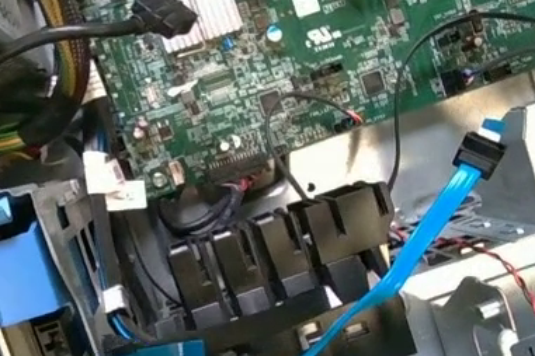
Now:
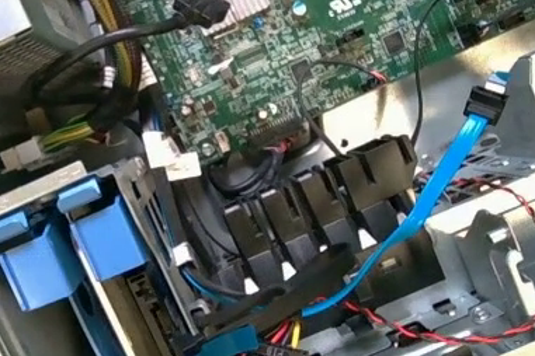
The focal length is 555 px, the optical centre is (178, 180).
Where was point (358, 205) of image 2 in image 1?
[324, 258]
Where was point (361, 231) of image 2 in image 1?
[325, 289]
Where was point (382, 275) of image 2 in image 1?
[345, 342]
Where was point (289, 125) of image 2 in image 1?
[253, 161]
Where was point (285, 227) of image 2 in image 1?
[238, 277]
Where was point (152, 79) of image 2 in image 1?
[101, 91]
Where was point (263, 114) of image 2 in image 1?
[225, 146]
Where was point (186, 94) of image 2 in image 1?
[140, 115]
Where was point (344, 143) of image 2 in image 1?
[311, 187]
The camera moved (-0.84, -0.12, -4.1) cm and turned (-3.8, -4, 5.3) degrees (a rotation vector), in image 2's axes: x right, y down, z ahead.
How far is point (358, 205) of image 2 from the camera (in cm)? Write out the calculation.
Match in image 1: (324, 258)
Lens distortion: small
Corrected for the turn = (324, 258) rotated by (3.8, 4, -5.3) degrees = (370, 206)
Parallax in x = 370 - 358 = 12 px
Pixels from centre = 370 - 178 = 192 px
Depth = (focal length * move right - pixels from centre * move ahead) / parallax = (555 * (-0.84) - 192 * (-4.1)) / 12 = (-466.2 - (-787.2)) / 12 = 321 / 12 = 26.8 cm
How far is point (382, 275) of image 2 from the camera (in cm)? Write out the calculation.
Match in image 1: (345, 342)
Lens distortion: small
Corrected for the turn = (345, 342) rotated by (3.8, 4, -5.3) degrees = (398, 288)
Parallax in x = 398 - 382 = 16 px
Pixels from centre = 398 - 178 = 220 px
Depth = (focal length * move right - pixels from centre * move ahead) / parallax = (555 * (-0.84) - 220 * (-4.1)) / 16 = (-466.2 - (-902)) / 16 = 435.8 / 16 = 27.2 cm
